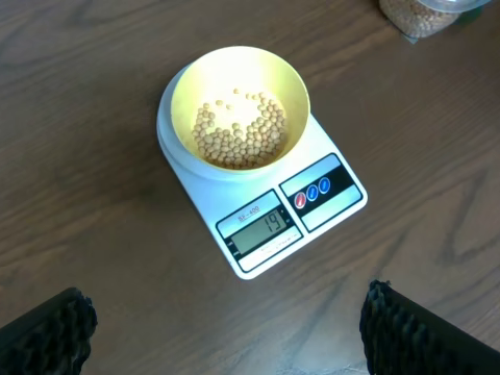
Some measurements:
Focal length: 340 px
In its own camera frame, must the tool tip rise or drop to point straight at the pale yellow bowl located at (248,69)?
Up.

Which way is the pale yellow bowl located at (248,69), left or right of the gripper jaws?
Right.

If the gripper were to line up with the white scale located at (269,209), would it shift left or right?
Right.

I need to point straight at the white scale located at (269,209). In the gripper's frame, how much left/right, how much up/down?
Right: 1.6 inches / down: 3.6 inches.

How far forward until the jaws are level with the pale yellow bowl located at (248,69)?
10.5 inches.

